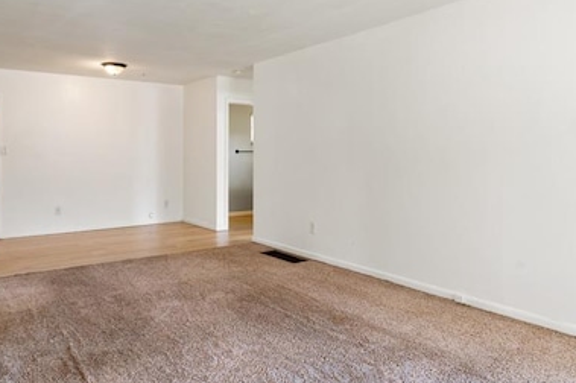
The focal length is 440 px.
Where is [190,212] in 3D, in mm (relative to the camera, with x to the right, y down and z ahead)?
(-1631, 316, 7152)

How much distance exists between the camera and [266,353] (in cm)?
261

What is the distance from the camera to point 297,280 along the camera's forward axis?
408 centimetres

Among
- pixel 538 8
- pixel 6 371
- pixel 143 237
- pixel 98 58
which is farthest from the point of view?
pixel 143 237

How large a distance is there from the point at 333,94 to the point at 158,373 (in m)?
3.14

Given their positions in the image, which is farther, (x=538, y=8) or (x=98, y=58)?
(x=98, y=58)

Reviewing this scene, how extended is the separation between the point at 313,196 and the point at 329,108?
977 mm

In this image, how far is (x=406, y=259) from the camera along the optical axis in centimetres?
397

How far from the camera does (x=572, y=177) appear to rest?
2959 mm

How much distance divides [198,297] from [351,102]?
2.32 meters

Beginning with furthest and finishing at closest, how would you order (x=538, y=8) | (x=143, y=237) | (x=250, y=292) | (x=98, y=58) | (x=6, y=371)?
(x=143, y=237)
(x=98, y=58)
(x=250, y=292)
(x=538, y=8)
(x=6, y=371)

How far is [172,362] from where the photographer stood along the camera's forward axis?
2436mm

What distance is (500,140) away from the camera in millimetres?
3270

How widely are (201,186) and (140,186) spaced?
3.33 ft

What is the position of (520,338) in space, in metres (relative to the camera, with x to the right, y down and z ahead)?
(1.43, 0.89, 2.97)

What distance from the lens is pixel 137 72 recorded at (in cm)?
584

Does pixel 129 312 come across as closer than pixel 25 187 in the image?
Yes

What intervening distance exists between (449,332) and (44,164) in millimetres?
5520

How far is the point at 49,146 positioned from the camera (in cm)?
595

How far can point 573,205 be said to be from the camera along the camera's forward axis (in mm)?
2969

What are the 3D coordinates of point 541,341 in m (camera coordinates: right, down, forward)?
(1.53, 0.89, 2.94)

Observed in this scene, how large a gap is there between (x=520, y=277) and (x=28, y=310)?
3489 mm
